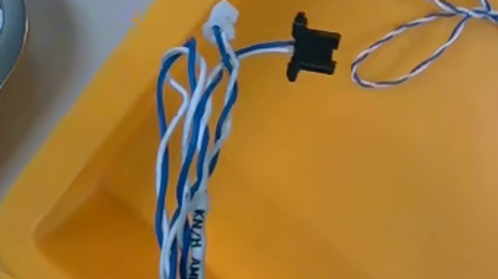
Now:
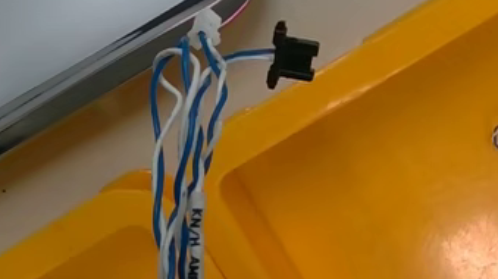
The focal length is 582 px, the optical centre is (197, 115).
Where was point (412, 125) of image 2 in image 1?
[262, 93]
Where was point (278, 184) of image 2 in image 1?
[152, 194]
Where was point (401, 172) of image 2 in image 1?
[271, 144]
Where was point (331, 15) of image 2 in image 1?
[138, 9]
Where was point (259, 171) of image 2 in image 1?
[129, 187]
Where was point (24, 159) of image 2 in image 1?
out of view
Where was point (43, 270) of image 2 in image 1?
out of view
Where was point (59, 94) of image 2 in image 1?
out of view
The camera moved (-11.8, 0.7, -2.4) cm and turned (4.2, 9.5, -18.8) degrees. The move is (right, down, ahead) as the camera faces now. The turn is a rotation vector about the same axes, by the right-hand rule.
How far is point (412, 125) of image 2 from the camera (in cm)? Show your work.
In image 1: (262, 93)
Lens distortion: small
With the camera's turn undone = (262, 93) rotated by (-4.2, -9.5, 18.8) degrees = (164, 141)
Parallax in x = 164 - 412 = -248 px
Pixels from centre = 164 - 197 = -33 px
Depth = (focal length · move right - pixels from centre · move ahead) / parallax = (582 · (-11.8) - (-33) · (-2.4)) / (-248) = (-6867.6 - 79.2) / (-248) = -6946.8 / (-248) = 28.0 cm
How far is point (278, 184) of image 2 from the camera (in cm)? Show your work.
In image 1: (152, 194)
Lens distortion: small
With the camera's turn undone = (152, 194) rotated by (-4.2, -9.5, 18.8) degrees = (22, 205)
Parallax in x = 22 - 278 = -256 px
Pixels from centre = 22 - 197 = -175 px
Depth = (focal length · move right - pixels from centre · move ahead) / parallax = (582 · (-11.8) - (-175) · (-2.4)) / (-256) = (-6867.6 - 420) / (-256) = -7287.6 / (-256) = 28.5 cm
